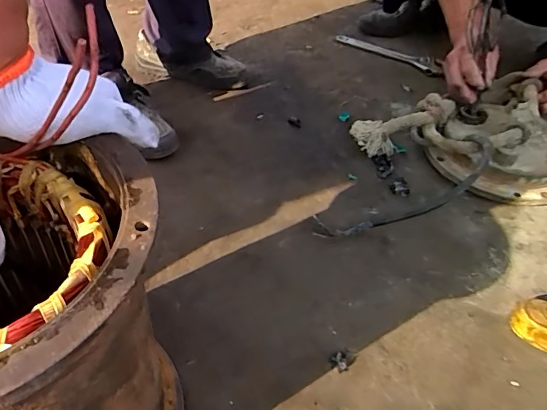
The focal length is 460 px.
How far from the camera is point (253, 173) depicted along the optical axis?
0.86 meters

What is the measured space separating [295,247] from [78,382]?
483mm

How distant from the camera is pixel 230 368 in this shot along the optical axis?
0.56 metres

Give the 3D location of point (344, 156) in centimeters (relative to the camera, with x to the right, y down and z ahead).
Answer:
(13.5, -9.5, 94.2)

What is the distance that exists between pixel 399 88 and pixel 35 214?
973 mm

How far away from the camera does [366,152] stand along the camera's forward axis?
2.995 ft

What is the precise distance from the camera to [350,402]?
0.55 metres

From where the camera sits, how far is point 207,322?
59.8 centimetres

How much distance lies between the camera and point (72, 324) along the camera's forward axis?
22.0 centimetres

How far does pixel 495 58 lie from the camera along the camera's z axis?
0.90 meters

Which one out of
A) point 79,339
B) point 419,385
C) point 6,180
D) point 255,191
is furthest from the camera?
point 255,191

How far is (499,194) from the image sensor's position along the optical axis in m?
0.85

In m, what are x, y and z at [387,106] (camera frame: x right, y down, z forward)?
(0.250, -0.221, 1.094)

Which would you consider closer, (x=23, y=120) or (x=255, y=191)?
(x=23, y=120)

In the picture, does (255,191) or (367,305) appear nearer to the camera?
(367,305)

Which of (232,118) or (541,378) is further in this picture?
(232,118)

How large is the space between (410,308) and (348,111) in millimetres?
525

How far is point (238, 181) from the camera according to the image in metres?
0.85

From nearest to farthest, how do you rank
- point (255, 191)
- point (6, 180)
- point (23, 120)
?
point (23, 120) → point (6, 180) → point (255, 191)

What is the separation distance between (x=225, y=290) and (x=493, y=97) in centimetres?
75.1

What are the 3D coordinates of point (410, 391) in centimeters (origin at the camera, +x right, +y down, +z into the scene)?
(16.1, 22.5, 57.2)

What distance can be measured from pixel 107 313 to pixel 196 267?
0.44 metres

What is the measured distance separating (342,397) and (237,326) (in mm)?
154
